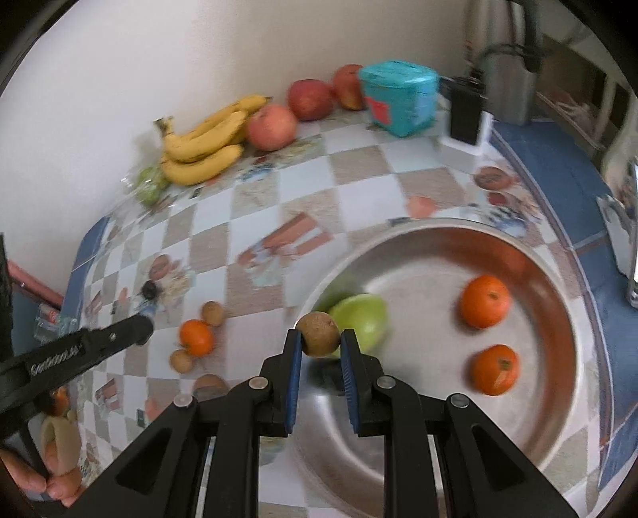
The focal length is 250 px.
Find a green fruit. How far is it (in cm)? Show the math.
Pixel: (364, 313)
Endpoints: (347, 298), (381, 339)
Size in pixels = √((381 - 347)² + (339 - 298)²) = 53 px
Real size ≈ 3.8 cm
Distance from the camera = focal length · real size / size in pixels = 250 · 3.8 / 53 = 17.9 cm
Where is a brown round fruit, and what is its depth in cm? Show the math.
Pixel: (318, 328)
Endpoints: (311, 312), (325, 355)
Size in pixels = √((325 - 311)² + (355 - 312)²) = 45 px
Real size ≈ 2.4 cm
Distance from the camera = focal length · real size / size in pixels = 250 · 2.4 / 45 = 13.3 cm
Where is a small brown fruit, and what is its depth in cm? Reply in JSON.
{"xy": [213, 315], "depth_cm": 21.9}
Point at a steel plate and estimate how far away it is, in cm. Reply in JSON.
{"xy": [419, 265], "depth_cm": 19.0}
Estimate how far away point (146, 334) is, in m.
0.153
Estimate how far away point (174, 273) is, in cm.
28.6
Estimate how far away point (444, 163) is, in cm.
23.2
